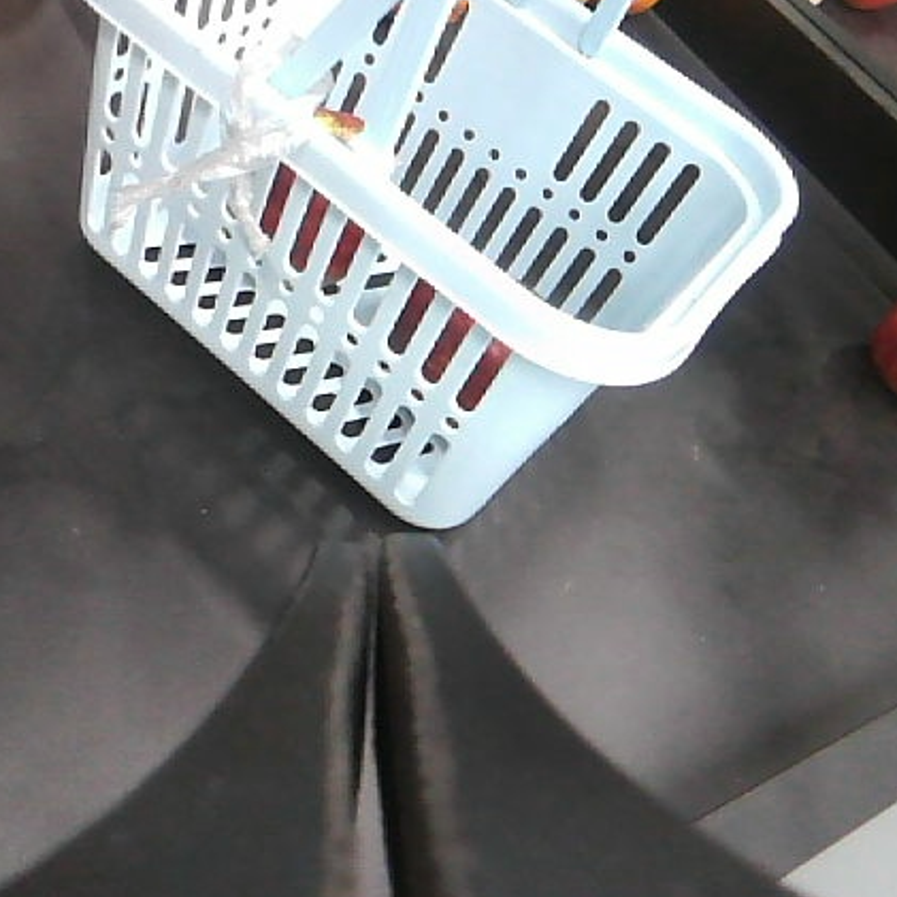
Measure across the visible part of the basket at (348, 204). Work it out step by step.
Real span ≈ 28.8 cm
Endpoints: (82, 204), (795, 204)
Apparent span = 795 - 82 = 713 px
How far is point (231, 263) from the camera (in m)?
0.415
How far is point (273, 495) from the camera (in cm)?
43.3
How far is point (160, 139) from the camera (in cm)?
40.0
